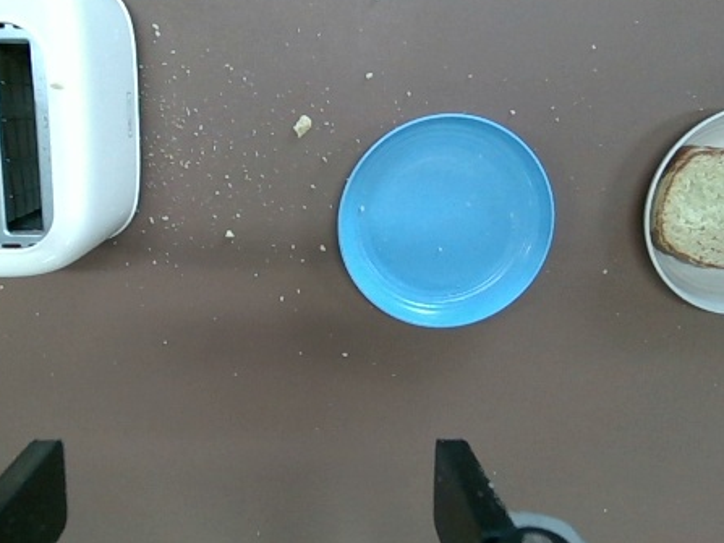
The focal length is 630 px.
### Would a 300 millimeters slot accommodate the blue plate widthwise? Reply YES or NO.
YES

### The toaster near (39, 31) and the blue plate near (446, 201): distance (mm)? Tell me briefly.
372 millimeters or so.

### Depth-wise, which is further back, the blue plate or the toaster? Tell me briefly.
The blue plate lies farther out.

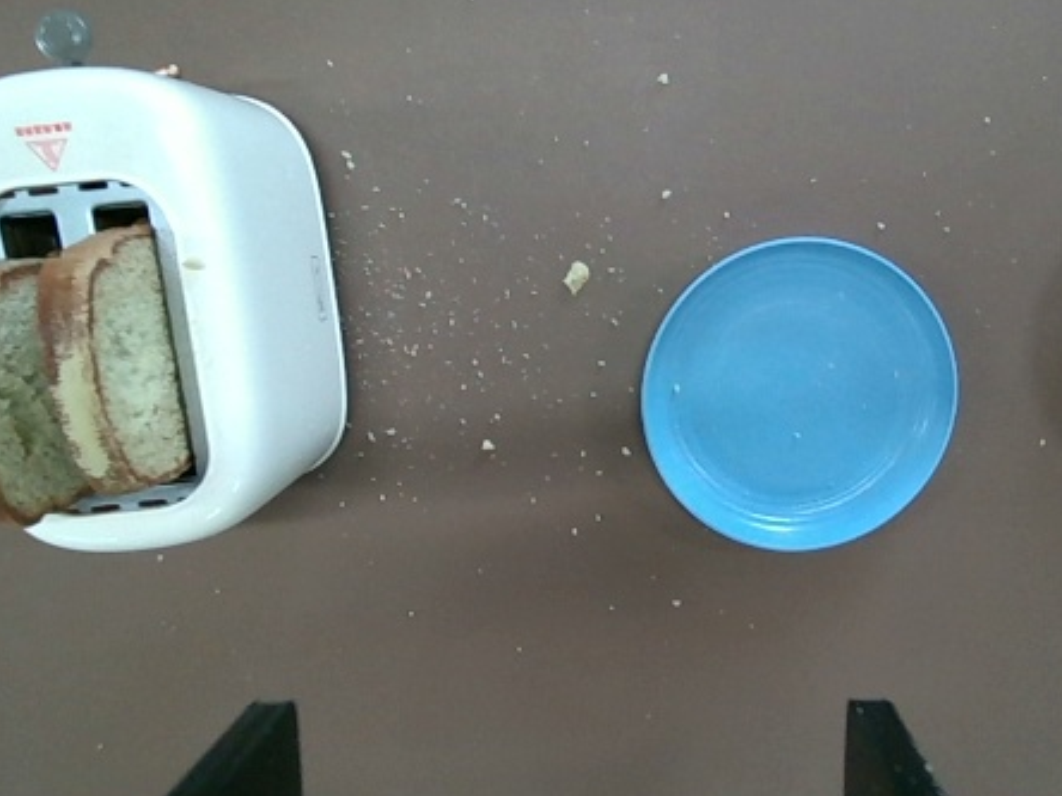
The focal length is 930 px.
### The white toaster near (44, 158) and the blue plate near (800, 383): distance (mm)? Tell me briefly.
423 millimeters or so.

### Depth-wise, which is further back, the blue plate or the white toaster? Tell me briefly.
The blue plate lies farther out.

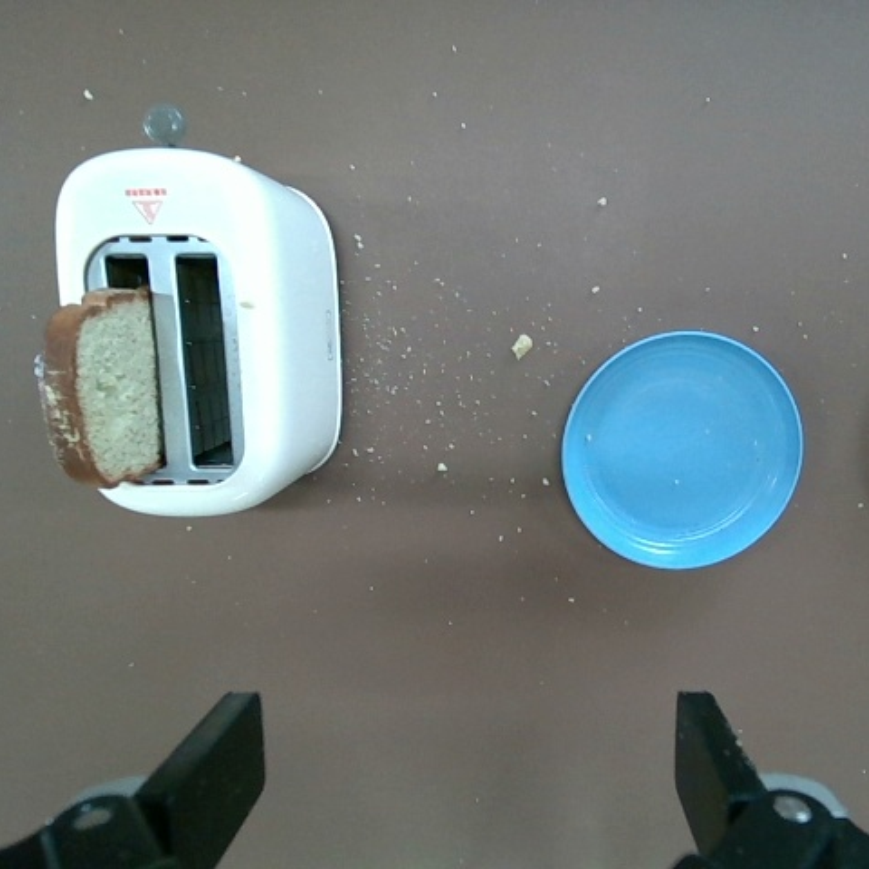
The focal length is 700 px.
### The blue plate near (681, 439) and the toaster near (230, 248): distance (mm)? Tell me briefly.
372 millimeters or so.

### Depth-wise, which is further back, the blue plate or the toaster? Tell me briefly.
The blue plate lies farther out.

